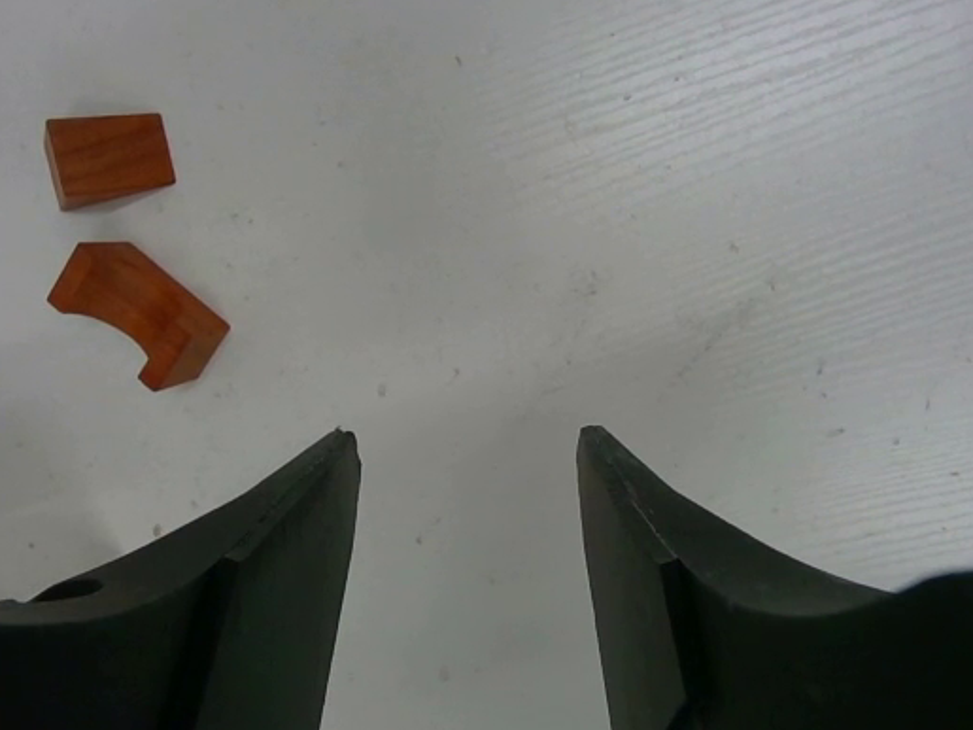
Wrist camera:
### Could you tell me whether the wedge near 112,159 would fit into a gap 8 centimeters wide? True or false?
true

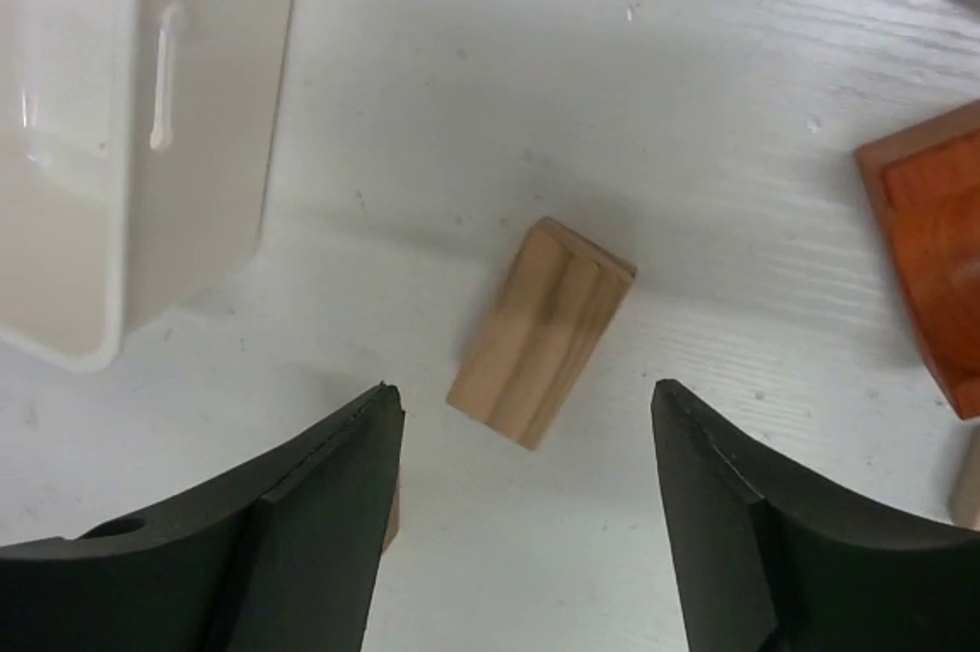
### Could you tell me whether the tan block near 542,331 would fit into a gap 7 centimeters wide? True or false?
true

